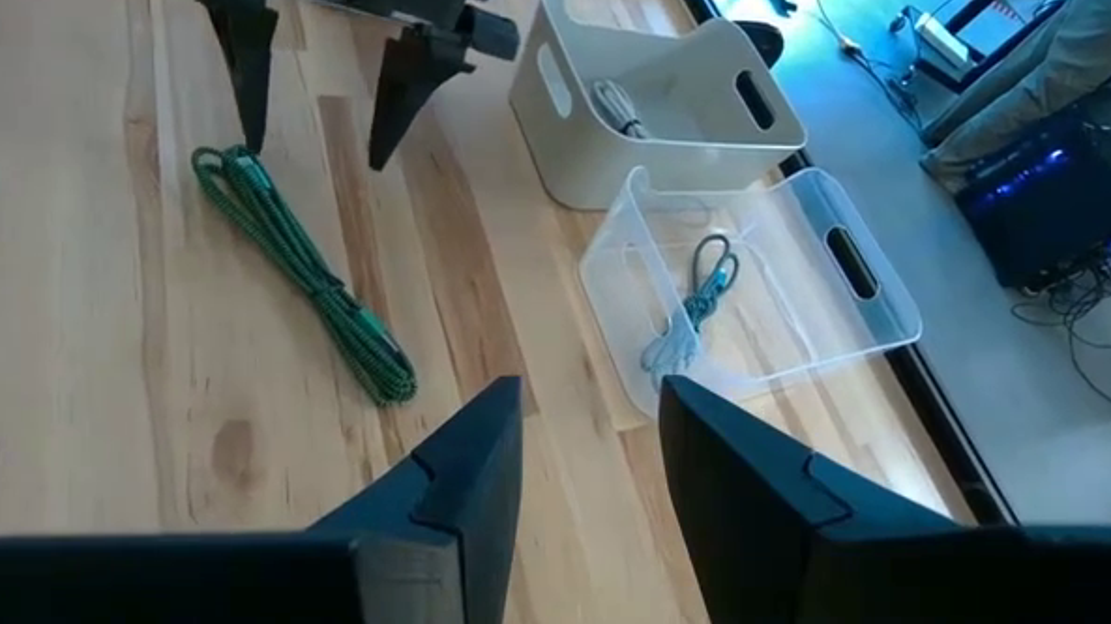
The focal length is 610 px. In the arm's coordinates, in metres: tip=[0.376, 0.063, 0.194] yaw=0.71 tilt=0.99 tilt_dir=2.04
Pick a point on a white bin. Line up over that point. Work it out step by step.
White bin: pixel (815, 306)
Where the gripper would land: (406, 579)
Gap right in the picture ≈ 0.302 m
Gap up in the picture ≈ 0.220 m
Picture right, in the arm's axes = (cos(yaw), sin(yaw)) = (cos(0.71), sin(0.71)) = (0.758, 0.652)
Picture up, in the arm's axes = (-sin(yaw), cos(yaw)) = (-0.652, 0.758)
Move = gap right * picture right + gap up * picture up = 0.302 * (0.758, 0.652) + 0.220 * (-0.652, 0.758) = (0.085, 0.364) m
New position = tip + move = (0.376, 0.063) + (0.085, 0.364) = (0.461, 0.427) m
Length of the move = sqrt(0.085^2 + 0.364^2) = 0.374 m
Lined up to begin with (within 0.02 m)? 0.374 >= 0.02, so no
